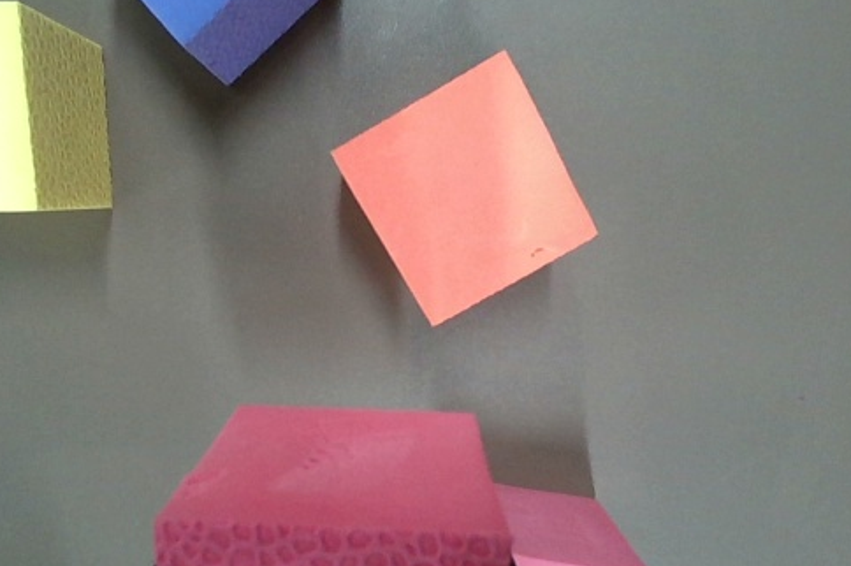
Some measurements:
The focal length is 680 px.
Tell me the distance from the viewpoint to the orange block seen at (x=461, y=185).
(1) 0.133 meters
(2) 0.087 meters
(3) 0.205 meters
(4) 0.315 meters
(3)
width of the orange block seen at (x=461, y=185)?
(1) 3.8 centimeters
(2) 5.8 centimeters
(2)
